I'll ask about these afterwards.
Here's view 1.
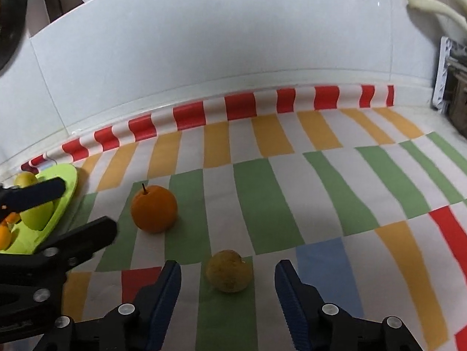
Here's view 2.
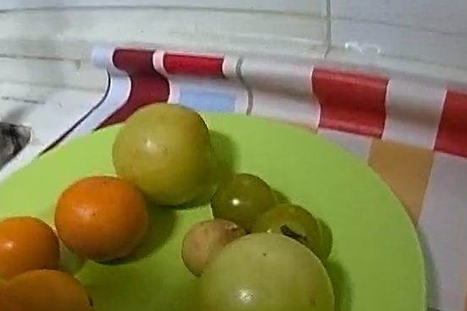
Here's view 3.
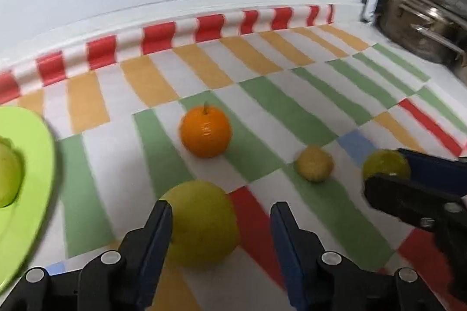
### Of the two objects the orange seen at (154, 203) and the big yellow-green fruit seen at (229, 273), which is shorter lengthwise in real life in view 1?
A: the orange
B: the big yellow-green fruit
B

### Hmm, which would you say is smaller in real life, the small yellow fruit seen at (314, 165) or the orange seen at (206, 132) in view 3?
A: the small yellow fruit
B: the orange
A

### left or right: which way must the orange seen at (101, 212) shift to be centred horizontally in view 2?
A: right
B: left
A

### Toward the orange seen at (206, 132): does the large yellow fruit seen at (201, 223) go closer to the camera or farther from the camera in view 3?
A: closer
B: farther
B

